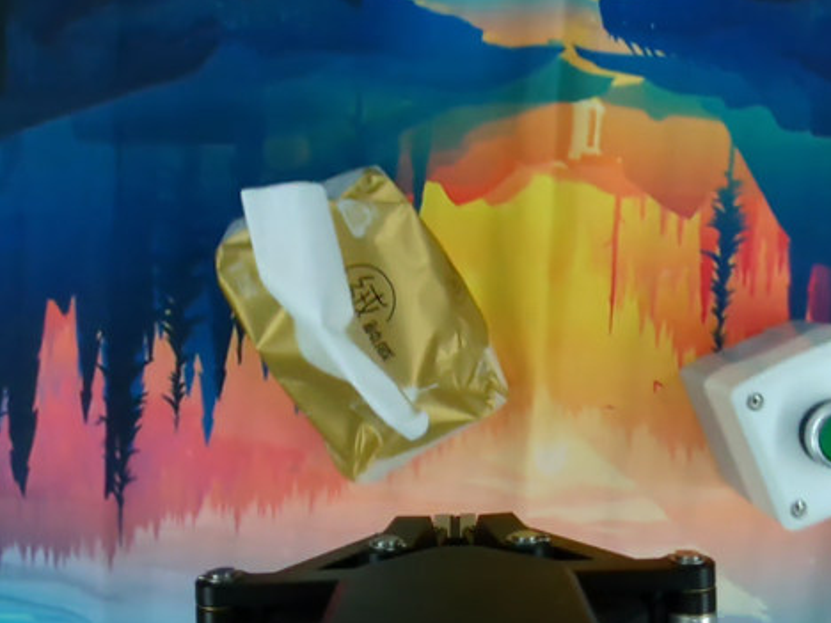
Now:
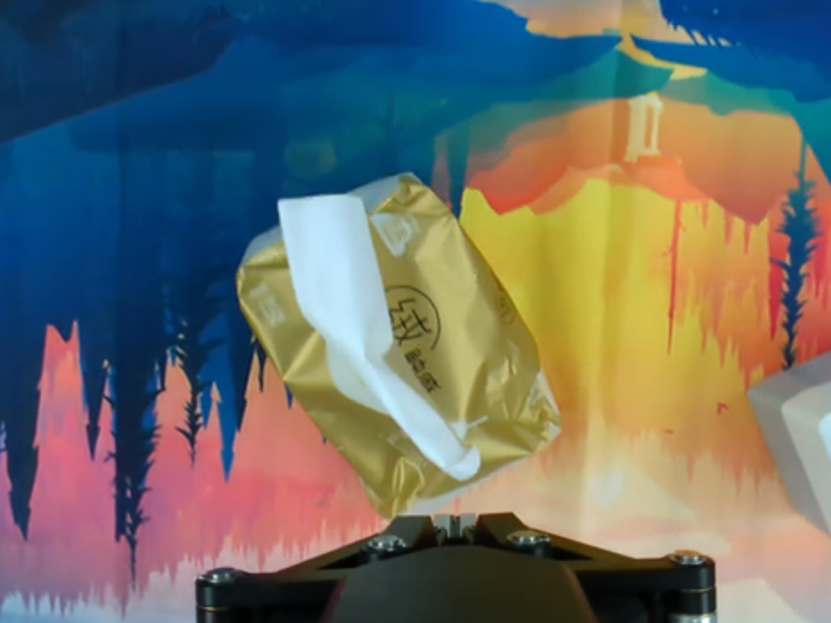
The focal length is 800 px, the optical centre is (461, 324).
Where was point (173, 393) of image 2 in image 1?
[159, 363]
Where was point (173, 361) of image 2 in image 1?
[160, 334]
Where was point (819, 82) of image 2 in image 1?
[747, 91]
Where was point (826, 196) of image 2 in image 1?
[753, 194]
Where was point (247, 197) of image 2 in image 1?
[229, 186]
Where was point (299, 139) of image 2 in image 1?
[276, 136]
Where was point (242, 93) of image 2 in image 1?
[226, 94]
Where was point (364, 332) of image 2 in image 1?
[324, 304]
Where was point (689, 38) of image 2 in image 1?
[629, 49]
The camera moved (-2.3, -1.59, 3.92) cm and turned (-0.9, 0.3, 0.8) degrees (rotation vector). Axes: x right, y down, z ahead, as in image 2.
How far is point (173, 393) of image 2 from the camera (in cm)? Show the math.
Match in image 1: (159, 363)
Lens distortion: small
Corrected for the turn = (159, 363) rotated by (0.9, -0.3, -0.8) degrees = (155, 355)
Shift in y = 355 − 393 = -38 px
Pixels from centre = 355 − 324 = 31 px
Depth = (focal length × move down − pixels from centre × move ahead) / shift = (800 × (-1.59) − 31 × 3.92) / (-38) = (-1272 − 121.52) / (-38) = -1393.52 / (-38) = 36.7 cm
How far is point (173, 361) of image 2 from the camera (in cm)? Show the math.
Match in image 1: (160, 334)
Lens distortion: small
Corrected for the turn = (160, 334) rotated by (0.9, -0.3, -0.8) degrees = (155, 326)
Shift in y = 326 − 361 = -35 px
Pixels from centre = 326 − 324 = 2 px
Depth = (focal length × move down − pixels from centre × move ahead) / shift = (800 × (-1.59) − 2 × 3.92) / (-35) = (-1272 − 7.84) / (-35) = -1279.84 / (-35) = 36.6 cm
